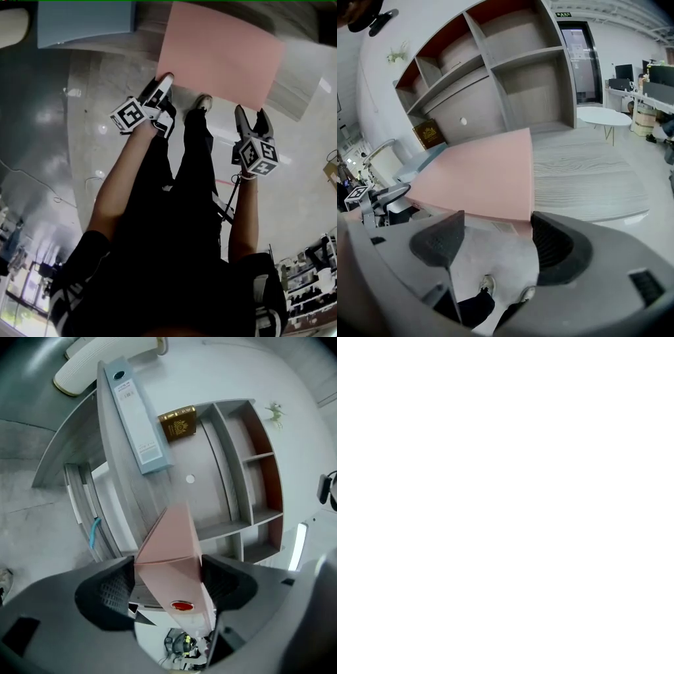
- distance camera to the spot at pixel x=570, y=138: 26.8 cm
- distance camera to the spot at pixel x=529, y=198: 10.4 cm
- distance camera to the spot at pixel x=501, y=102: 31.4 cm
